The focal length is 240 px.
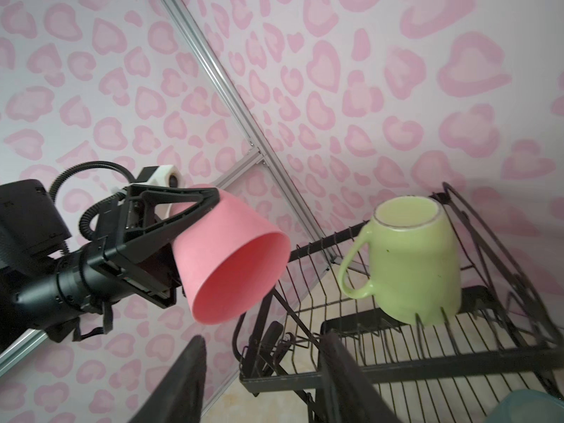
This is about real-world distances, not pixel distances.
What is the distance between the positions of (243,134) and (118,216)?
0.533 m

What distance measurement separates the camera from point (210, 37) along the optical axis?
22.25 inches

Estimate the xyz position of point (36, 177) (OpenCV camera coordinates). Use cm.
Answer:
(-52.9, -6.9, 46.0)

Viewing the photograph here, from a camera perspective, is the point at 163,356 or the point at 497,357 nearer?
the point at 497,357

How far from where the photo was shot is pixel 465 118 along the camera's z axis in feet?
1.000

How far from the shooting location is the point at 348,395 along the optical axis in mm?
62

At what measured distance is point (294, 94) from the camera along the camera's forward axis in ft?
1.584

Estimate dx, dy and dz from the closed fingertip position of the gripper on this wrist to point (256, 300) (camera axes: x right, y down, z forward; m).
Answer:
(-0.014, 0.023, 0.116)

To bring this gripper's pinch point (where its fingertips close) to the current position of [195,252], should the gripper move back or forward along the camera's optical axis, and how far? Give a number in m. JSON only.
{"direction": "forward", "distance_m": 0.074}

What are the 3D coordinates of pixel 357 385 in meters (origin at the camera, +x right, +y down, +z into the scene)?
(0.020, 0.043, 0.064)

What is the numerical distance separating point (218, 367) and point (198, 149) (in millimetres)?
582

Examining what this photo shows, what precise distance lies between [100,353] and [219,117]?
0.627 meters

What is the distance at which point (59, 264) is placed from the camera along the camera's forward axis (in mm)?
194

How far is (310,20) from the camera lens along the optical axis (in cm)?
36.8

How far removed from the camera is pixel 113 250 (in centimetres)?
15.8

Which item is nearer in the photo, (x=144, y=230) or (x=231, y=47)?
(x=144, y=230)

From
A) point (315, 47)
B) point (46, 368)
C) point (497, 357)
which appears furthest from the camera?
point (46, 368)

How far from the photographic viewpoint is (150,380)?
584 mm

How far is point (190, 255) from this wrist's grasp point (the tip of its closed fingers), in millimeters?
98

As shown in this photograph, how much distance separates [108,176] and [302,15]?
50.7 centimetres

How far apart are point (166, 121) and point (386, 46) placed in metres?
0.495

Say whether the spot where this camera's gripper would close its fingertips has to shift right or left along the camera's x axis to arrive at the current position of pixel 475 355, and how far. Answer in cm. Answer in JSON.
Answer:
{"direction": "right", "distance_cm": 14.2}

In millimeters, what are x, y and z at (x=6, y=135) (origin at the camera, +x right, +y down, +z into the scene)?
(-567, -146, 435)

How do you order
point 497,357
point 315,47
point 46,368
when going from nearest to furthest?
point 497,357 < point 315,47 < point 46,368

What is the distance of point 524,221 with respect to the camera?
1.075 feet

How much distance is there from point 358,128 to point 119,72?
0.548m
